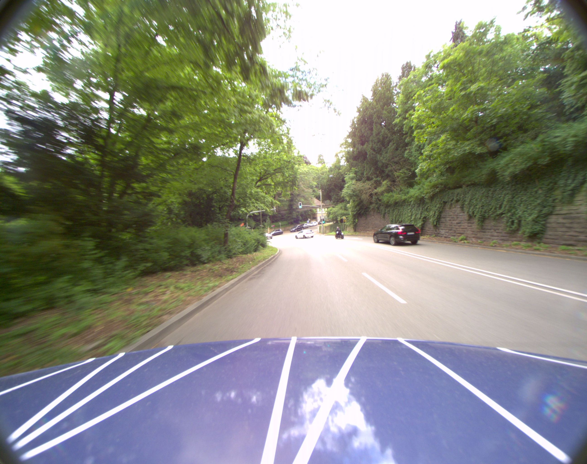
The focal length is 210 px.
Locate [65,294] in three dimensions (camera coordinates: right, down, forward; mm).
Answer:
(-4552, 1194, 4101)

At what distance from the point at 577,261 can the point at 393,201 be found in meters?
15.5

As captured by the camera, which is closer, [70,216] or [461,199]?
[70,216]

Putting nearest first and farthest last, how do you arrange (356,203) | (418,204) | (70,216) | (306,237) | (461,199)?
1. (70,216)
2. (461,199)
3. (418,204)
4. (356,203)
5. (306,237)

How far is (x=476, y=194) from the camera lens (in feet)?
42.7

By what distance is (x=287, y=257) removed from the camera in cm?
1398

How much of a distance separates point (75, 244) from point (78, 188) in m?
1.42

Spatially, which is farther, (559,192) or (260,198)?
(260,198)

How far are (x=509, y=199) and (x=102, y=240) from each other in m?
17.6

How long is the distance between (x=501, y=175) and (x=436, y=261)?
19.3ft

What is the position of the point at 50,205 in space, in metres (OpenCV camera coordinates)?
(-6.42, -0.76, 5.42)

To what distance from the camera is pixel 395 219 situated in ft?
75.9

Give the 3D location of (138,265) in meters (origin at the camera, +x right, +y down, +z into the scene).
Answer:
(-5.12, 1.03, 6.75)

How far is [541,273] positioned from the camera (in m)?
6.76

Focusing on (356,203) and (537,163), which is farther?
(356,203)

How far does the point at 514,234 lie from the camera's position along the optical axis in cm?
1081

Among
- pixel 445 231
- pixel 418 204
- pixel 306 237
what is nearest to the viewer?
pixel 445 231

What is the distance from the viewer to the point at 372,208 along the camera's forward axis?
27852 millimetres

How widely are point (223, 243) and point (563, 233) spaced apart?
1539 cm

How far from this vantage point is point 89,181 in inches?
190

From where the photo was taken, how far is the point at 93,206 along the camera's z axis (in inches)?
228

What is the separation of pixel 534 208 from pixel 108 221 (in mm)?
16838

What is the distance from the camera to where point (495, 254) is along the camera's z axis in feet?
33.6
